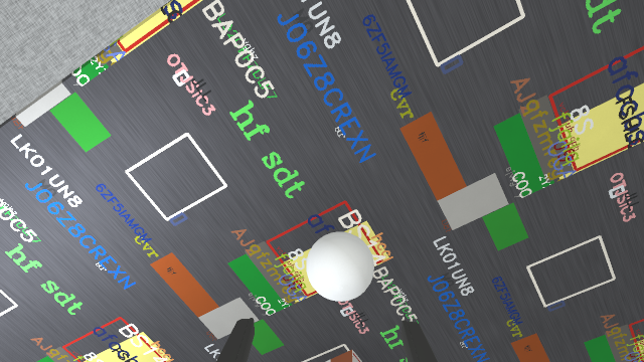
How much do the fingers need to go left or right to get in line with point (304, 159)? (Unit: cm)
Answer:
left by 1.5 centimetres
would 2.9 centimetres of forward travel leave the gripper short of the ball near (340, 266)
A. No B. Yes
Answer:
B
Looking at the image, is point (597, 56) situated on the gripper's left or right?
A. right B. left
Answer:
A
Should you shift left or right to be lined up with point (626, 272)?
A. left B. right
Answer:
B
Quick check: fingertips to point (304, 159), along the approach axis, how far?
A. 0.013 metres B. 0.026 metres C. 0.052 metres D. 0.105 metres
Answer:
D
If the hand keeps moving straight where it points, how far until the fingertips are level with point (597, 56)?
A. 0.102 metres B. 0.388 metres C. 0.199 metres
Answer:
A
